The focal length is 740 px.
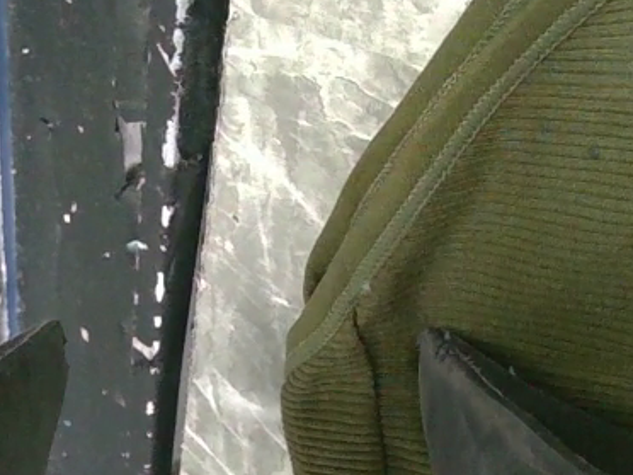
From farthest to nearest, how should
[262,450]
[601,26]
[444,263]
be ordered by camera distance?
[262,450]
[444,263]
[601,26]

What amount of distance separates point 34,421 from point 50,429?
1.1cm

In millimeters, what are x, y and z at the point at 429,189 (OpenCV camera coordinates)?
(19, -8, 128)

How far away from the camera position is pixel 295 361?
6.17 inches

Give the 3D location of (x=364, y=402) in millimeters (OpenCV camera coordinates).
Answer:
(10, 34, 153)

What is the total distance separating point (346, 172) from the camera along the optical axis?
5.97 inches

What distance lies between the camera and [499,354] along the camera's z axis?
5.42 inches

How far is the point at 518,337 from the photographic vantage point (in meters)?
0.135

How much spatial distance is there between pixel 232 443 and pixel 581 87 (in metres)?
0.132

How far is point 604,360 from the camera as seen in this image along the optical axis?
5.09 inches

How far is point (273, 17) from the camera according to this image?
0.489ft

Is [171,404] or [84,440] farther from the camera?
[84,440]

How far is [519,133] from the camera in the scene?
123mm

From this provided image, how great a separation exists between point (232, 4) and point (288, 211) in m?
0.045

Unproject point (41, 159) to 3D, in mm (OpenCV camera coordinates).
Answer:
(-77, -22, 201)

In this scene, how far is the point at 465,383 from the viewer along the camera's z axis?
116 mm

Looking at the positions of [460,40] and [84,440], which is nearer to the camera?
[460,40]

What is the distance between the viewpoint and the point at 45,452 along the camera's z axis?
0.439 ft

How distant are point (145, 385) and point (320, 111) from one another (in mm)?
105

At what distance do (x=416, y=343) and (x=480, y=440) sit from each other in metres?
0.041

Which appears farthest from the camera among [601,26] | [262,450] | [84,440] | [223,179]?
[84,440]

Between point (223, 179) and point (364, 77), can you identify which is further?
point (223, 179)

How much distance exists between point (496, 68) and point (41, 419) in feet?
0.326
